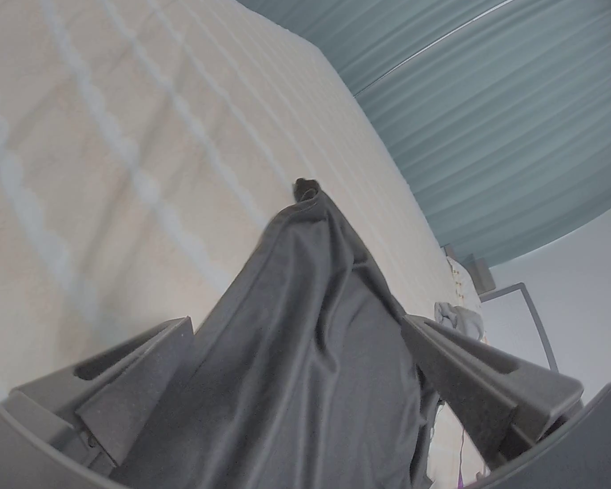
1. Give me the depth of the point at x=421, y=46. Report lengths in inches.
Its depth is about 37.9 inches.
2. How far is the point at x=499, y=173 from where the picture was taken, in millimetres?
About 1211 millimetres.
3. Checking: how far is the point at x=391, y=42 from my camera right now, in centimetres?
Somewhere near 100.0 centimetres.
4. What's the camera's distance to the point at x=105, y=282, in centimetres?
I'd estimate 10.0 centimetres.
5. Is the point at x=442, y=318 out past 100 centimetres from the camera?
no
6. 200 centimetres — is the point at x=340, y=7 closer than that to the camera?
yes
